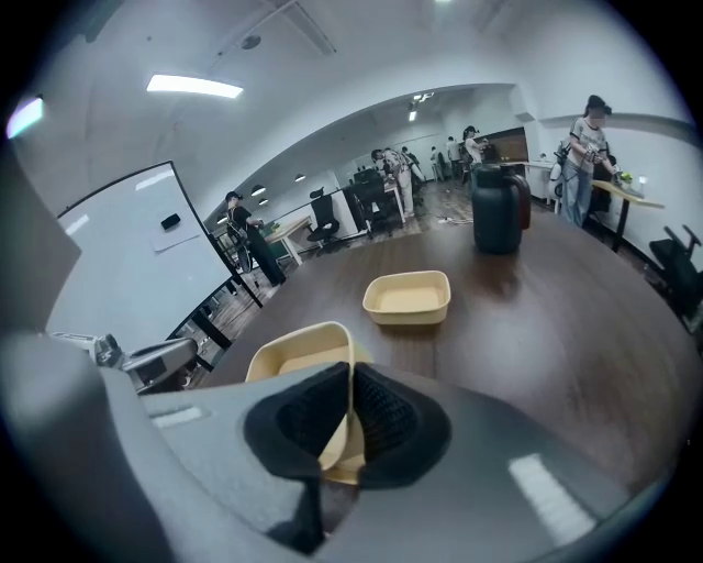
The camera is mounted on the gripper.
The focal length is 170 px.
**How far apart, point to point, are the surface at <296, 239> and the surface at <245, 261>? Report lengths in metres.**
About 1.340 metres apart.

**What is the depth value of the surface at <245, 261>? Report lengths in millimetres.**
Approximately 2405 millimetres.

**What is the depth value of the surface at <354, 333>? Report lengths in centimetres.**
That's 33.9 centimetres.

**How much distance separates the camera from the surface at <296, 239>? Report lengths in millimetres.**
The camera is 3496 millimetres from the surface at <296, 239>.

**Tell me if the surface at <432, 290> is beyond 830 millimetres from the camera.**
no

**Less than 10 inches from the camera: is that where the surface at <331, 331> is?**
yes

